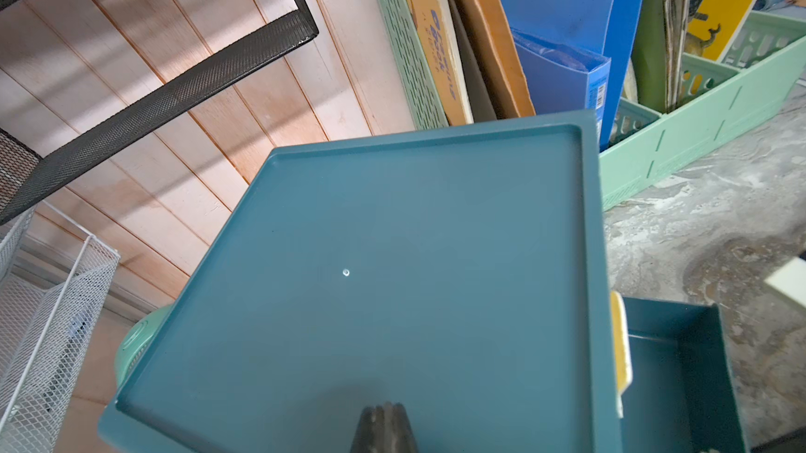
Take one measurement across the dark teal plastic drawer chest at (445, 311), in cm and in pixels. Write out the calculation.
Real size ≈ 34.7 cm
Edges: (170, 311), (719, 311)
Size in pixels = 719 − 170 = 549 px
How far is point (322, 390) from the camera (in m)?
0.115
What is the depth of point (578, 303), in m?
0.100
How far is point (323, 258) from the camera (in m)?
0.154
